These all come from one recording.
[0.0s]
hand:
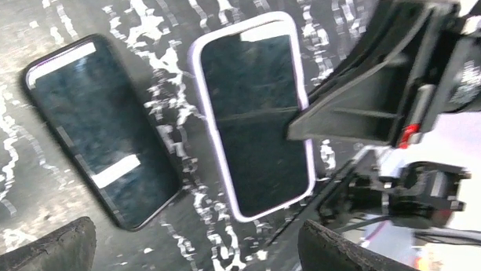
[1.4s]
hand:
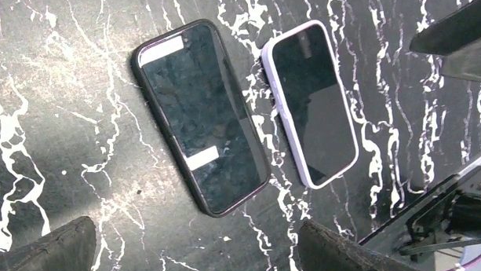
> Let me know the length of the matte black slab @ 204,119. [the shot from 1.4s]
The span of the matte black slab @ 204,119 along its longest direction is 0.151m.
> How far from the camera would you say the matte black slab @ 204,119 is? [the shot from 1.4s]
The matte black slab @ 204,119 lies at roughly 0.271m from the camera.
